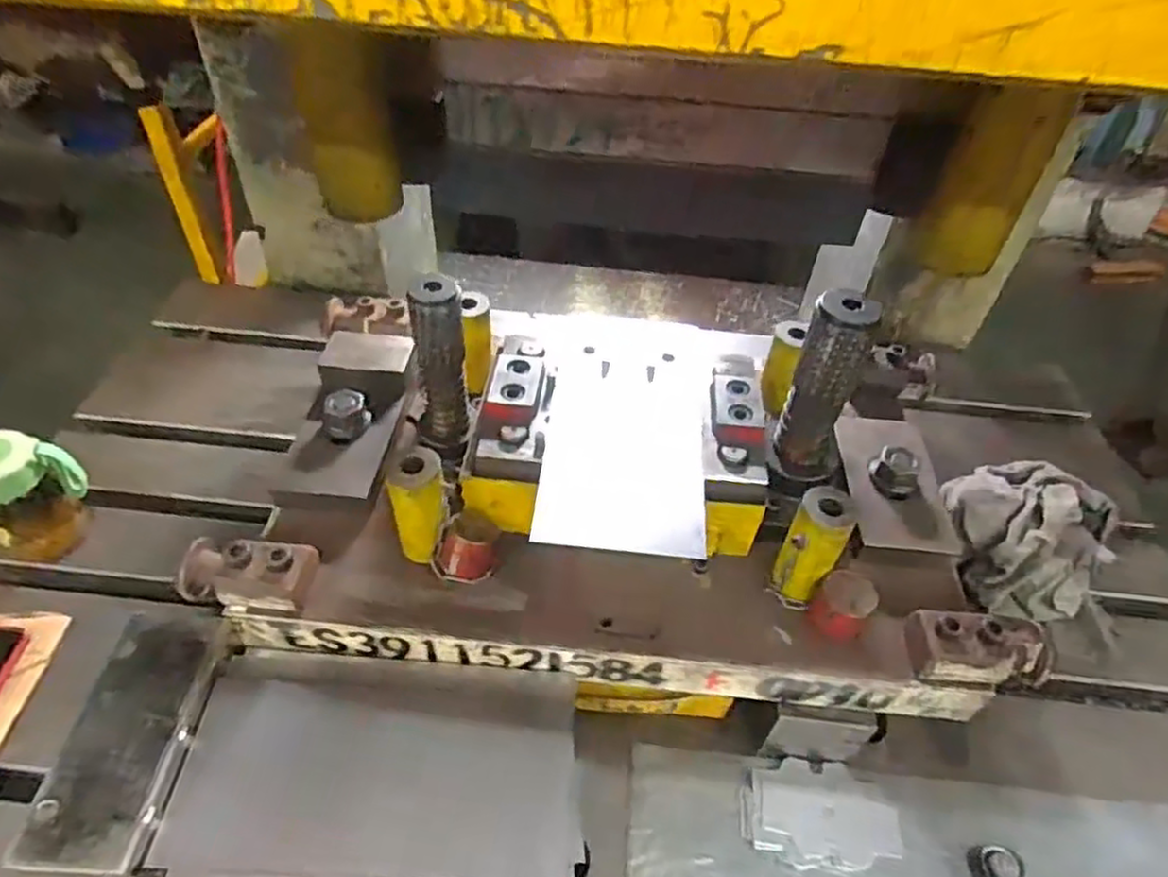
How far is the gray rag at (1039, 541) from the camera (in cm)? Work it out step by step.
Edge pixels: (943, 507), (1116, 507)
True size ≈ 18.1 cm
Size in pixels = 1116 − 943 = 173 px
Focal length ≈ 710 px
Depth = focal length × true size / size in pixels = 710 × 18.1 / 173 = 74.3 cm
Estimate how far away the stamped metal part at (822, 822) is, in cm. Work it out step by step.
Edge pixels: (740, 815), (898, 816)
True size ≈ 12.6 cm
Size in pixels = √((898 − 740)² + (816 − 815)²) = 158 px
Depth = focal length × true size / size in pixels = 710 × 12.6 / 158 = 56.6 cm
